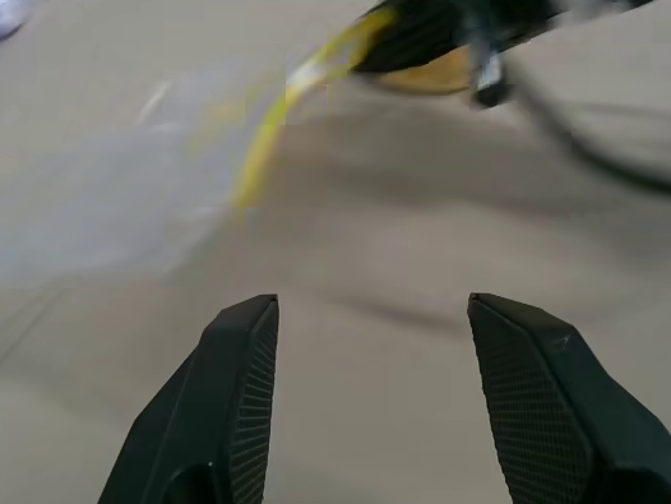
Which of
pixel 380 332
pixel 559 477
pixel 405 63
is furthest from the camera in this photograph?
pixel 405 63

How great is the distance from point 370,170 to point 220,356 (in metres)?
0.18

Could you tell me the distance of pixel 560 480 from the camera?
6.4 cm

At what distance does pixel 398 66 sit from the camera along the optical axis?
0.25 m

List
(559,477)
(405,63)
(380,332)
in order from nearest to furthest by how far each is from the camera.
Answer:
(559,477) < (380,332) < (405,63)

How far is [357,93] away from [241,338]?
23.5 centimetres

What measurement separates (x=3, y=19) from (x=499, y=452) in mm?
565

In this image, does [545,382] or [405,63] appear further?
[405,63]

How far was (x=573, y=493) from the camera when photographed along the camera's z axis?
0.06 metres

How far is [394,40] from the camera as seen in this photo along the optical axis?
0.23m

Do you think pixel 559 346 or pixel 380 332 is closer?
pixel 559 346

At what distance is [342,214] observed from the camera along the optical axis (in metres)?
0.23

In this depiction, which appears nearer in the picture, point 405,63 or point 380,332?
point 380,332

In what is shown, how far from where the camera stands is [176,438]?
6.1cm

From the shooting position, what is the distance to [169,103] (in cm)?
30.8

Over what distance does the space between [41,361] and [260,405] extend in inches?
6.13

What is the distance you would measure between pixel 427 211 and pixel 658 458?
0.17 meters

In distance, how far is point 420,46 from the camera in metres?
0.23

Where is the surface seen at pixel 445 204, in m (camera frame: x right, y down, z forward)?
(0.049, -0.021, 0.223)

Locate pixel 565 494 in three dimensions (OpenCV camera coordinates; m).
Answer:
(0.030, 0.031, 0.063)

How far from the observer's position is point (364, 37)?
0.769 ft

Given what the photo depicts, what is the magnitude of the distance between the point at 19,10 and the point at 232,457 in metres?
0.57

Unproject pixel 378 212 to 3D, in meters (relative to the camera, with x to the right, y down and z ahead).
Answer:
(0.019, -0.017, 0.225)
